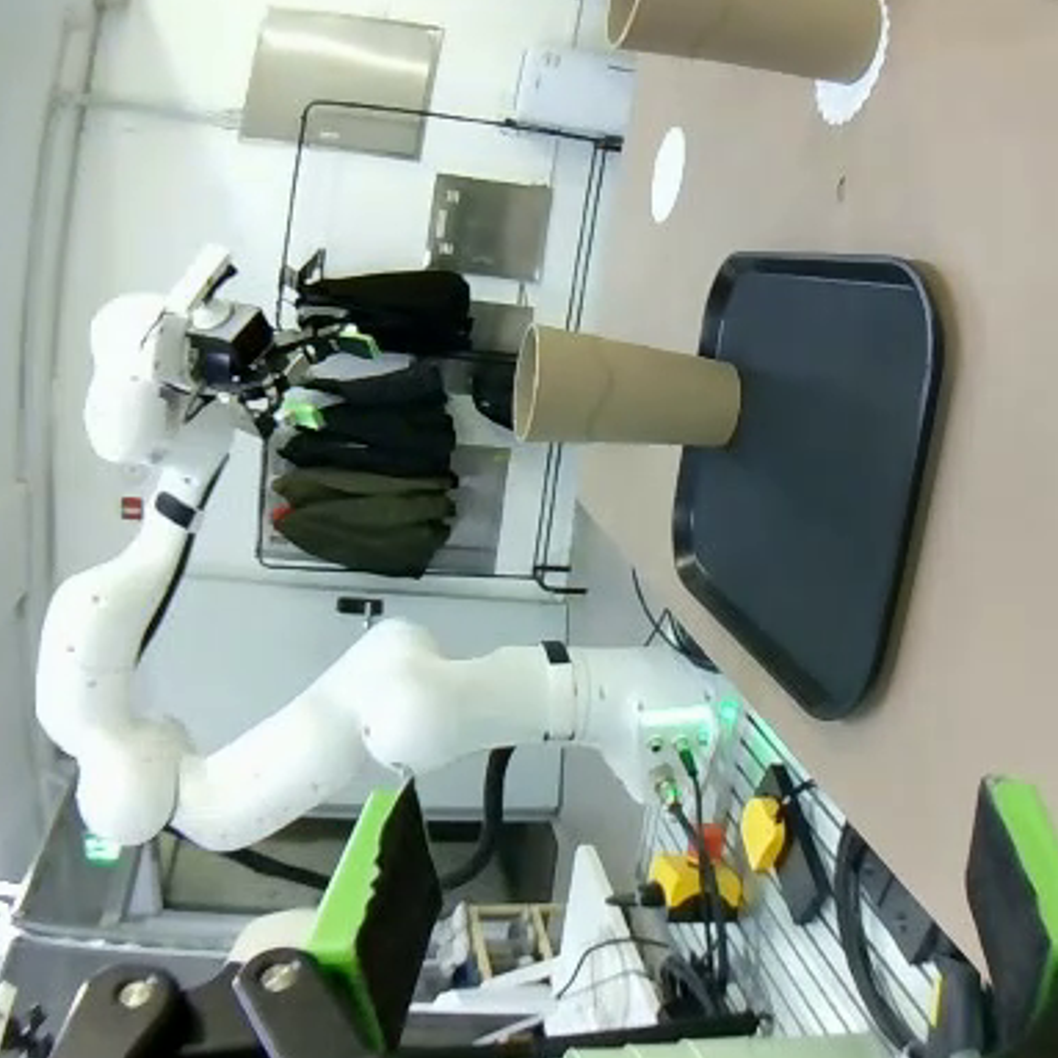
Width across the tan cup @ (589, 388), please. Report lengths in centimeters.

Just about 6.9 centimeters.

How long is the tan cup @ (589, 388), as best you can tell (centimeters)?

It measures roughly 16.8 centimeters.

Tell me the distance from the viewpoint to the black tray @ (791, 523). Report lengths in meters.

0.649 meters, roughly.

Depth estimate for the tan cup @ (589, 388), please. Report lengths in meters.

0.683 meters from the camera.

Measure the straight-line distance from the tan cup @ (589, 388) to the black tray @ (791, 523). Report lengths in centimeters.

My estimate is 16.8 centimeters.

